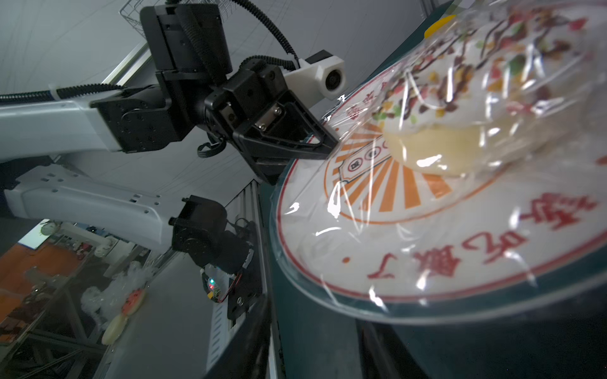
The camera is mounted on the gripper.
Question: How far would the fingers have to move in a straight line to touch the plastic wrap at (445, 221)? Use centimeters. Use a full sentence.
Answer: The distance separating the plastic wrap at (445, 221) from the fingertips is 6.3 cm.

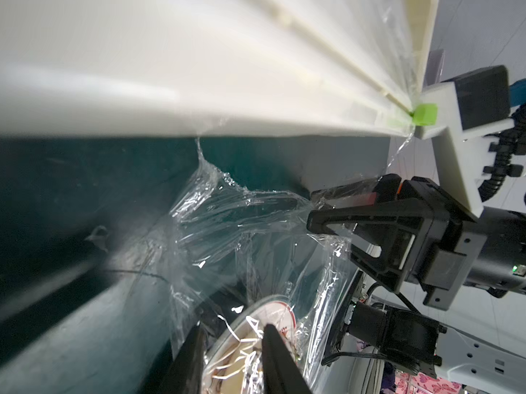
Question: How far would the fingers have to move in a straight line to touch the plastic wrap at (253, 273)? Use centimeters. Use a full sentence.
Answer: The distance separating the plastic wrap at (253, 273) from the fingertips is 8.7 cm.

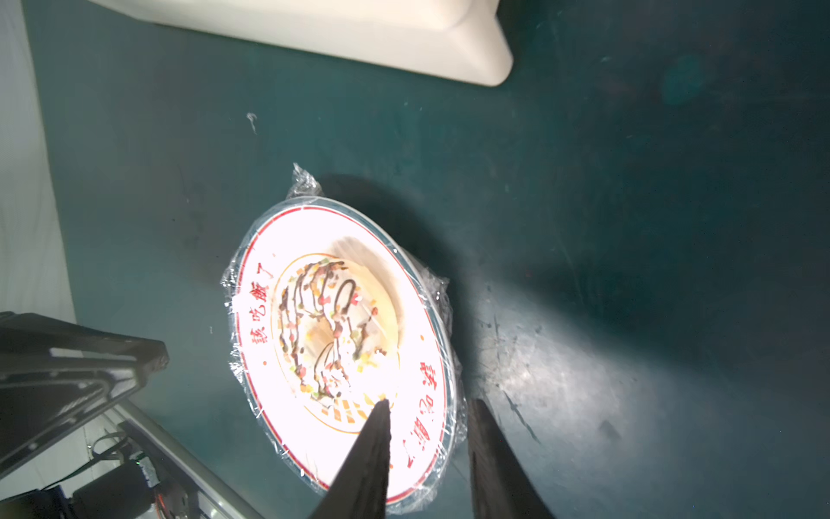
Question: How far would the fingers have to move in a straight line to touch the plastic wrap at (309, 228)? Use centimeters. Use a full sentence.
Answer: The distance separating the plastic wrap at (309, 228) from the fingertips is 11.5 cm.

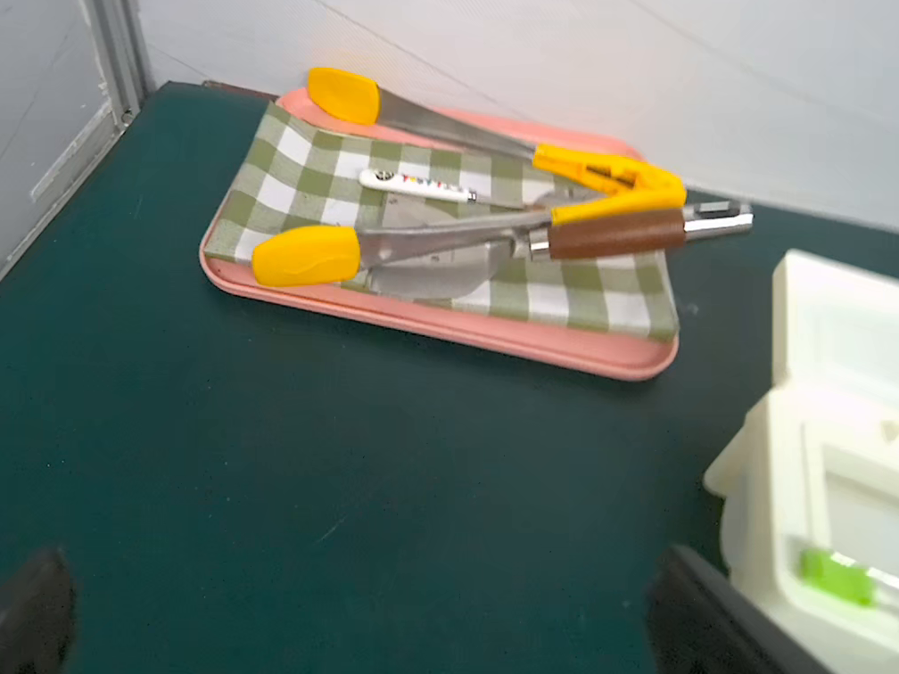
Question: How far would the fingers have to move in a straight line to touch the pink tray at (597, 352)? Use centimeters. Use a full sentence.
Answer: The distance separating the pink tray at (597, 352) from the fingertips is 30.2 cm.

